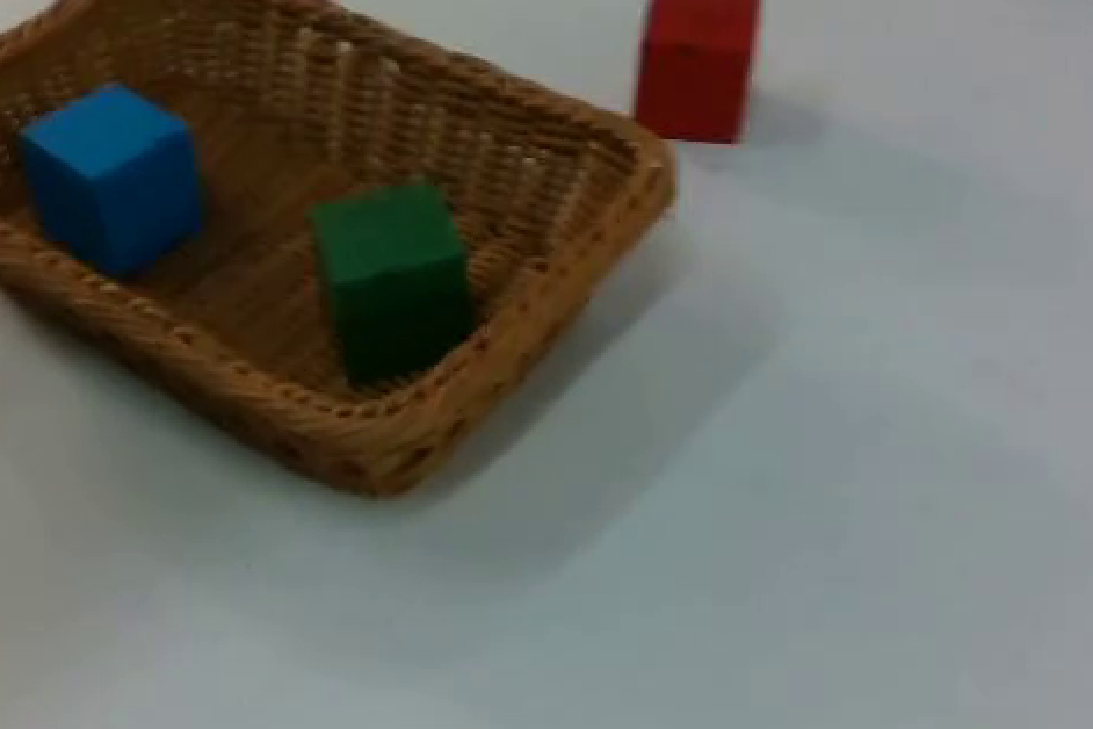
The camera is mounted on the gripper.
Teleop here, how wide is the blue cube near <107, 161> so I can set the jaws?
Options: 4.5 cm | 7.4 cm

7.4 cm

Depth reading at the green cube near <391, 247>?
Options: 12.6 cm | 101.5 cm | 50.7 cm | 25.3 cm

50.7 cm

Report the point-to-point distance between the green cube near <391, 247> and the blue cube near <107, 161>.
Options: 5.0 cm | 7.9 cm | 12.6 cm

12.6 cm

